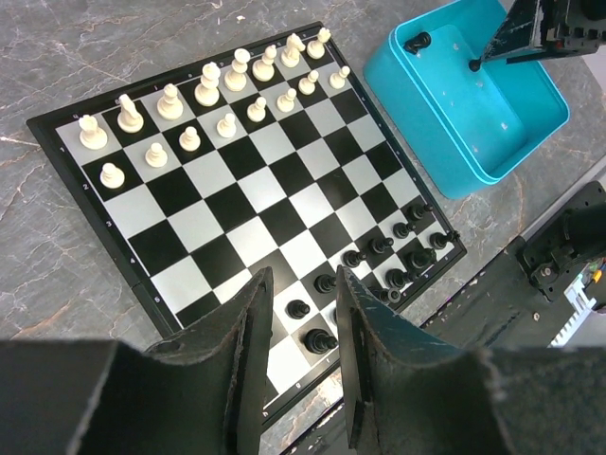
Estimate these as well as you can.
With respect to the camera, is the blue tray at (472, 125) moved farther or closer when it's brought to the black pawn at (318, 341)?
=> Closer.
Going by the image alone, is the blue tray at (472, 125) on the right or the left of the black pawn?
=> Right.
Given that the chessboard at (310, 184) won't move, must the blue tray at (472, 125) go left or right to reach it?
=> Left.
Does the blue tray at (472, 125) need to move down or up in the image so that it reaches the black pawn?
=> Down.
